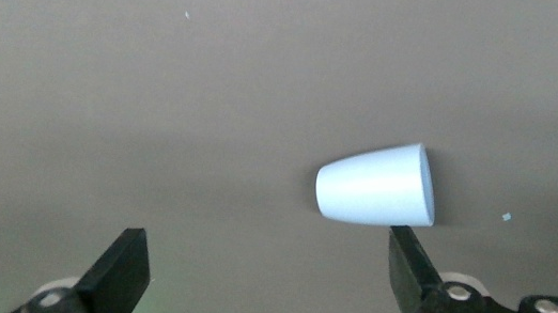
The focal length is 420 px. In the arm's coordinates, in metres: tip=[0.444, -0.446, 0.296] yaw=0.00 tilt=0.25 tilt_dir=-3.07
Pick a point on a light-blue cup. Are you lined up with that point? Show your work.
Light-blue cup: at (382, 186)
Where the gripper would land: (355, 125)
Offset right in the image ≈ 0.032 m
Offset up in the image ≈ -0.045 m
Image right, in the arm's axes = (cos(yaw), sin(yaw)) = (cos(0.00), sin(0.00)) = (1.000, 0.000)
Image up, in the arm's axes = (-sin(yaw), cos(yaw)) = (0.000, 1.000)
Move = offset right × image right + offset up × image up = 0.032 × (1.000, 0.000) + (-0.045) × (0.000, 1.000) = (0.032, -0.045) m
Goal = tip + move = (0.444, -0.446) + (0.032, -0.045) = (0.476, -0.491) m
Length of the move = √(0.032² + (-0.045)²) = 0.055 m
Lined up (within 0.02 m)? 0.055 ≥ 0.02, so no
